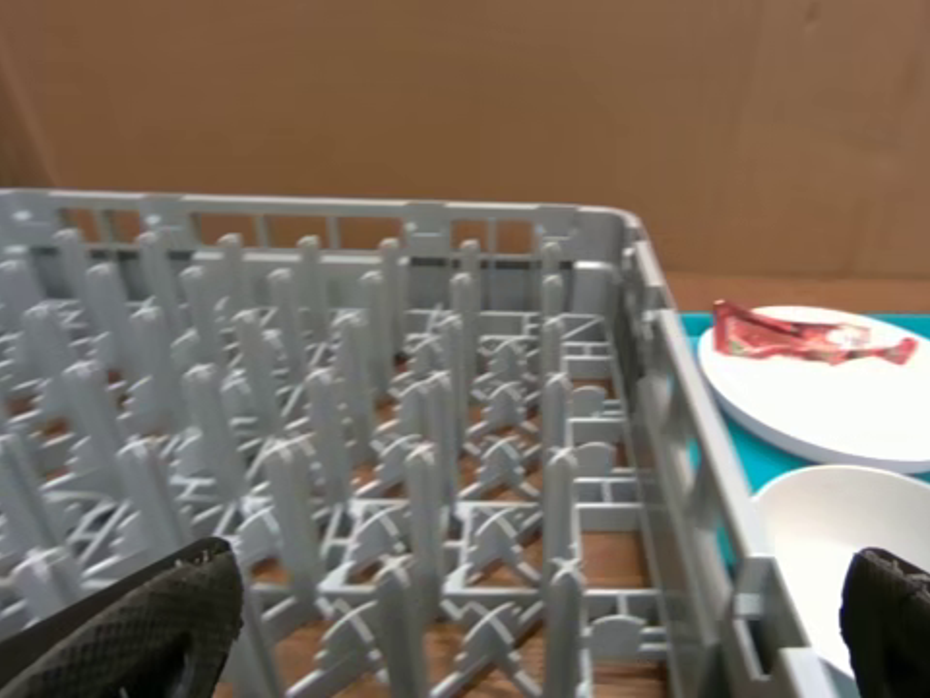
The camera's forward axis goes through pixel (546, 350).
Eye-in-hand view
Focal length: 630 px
> Estimate the red wrapper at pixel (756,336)'s position minus the fingertip point, component-wise along the camera axes x right, y down, z forward, in centimeters.
[15.4, -4.4, 35.9]
